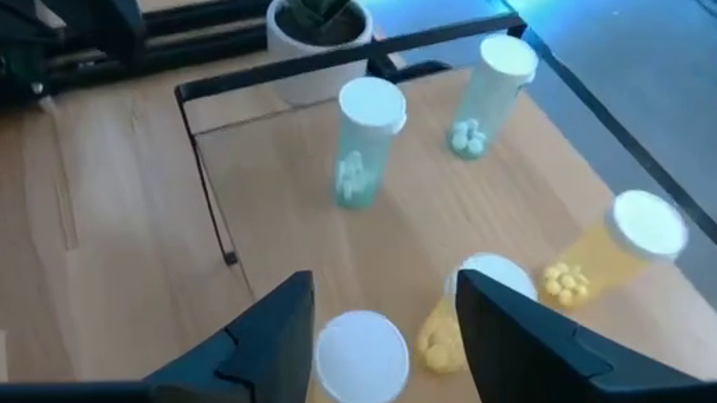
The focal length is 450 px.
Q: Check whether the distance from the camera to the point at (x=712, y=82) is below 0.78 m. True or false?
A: false
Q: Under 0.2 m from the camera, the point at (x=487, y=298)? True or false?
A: true
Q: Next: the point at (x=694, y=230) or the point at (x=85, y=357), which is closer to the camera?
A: The point at (x=85, y=357).
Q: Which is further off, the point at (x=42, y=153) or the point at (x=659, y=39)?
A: The point at (x=659, y=39), by depth.
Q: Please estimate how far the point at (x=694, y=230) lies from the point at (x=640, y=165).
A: approx 0.28 m
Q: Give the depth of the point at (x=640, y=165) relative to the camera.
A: Roughly 1.63 m from the viewpoint.
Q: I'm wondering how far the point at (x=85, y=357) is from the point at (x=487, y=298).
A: My estimate is 0.31 m.
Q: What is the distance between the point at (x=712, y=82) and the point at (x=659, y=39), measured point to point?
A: Approximately 0.30 m.
